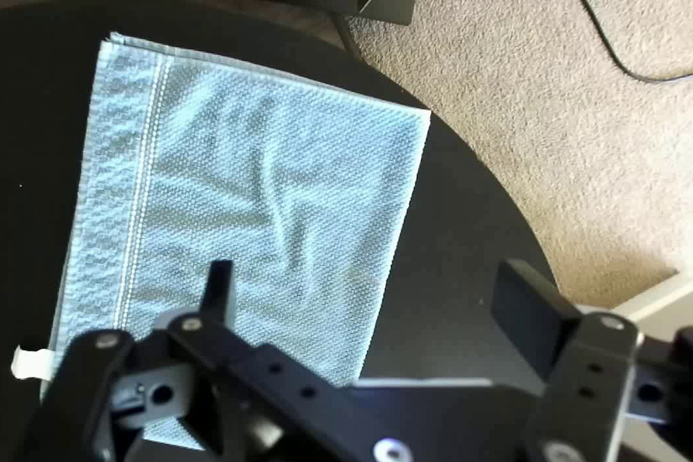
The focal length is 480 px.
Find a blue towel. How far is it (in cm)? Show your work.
Location: (250, 164)
Edge pixels: (77, 196), (390, 263)
Span in the image = √((390 − 77)² + (263 − 196)²) = 320 px
True span ≈ 33.8 cm
Depth = focal length × true span ÷ span in the image = 480 × 33.8 ÷ 320 = 50.7 cm
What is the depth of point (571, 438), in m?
0.072
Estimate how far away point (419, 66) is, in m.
1.205
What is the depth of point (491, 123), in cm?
125.1
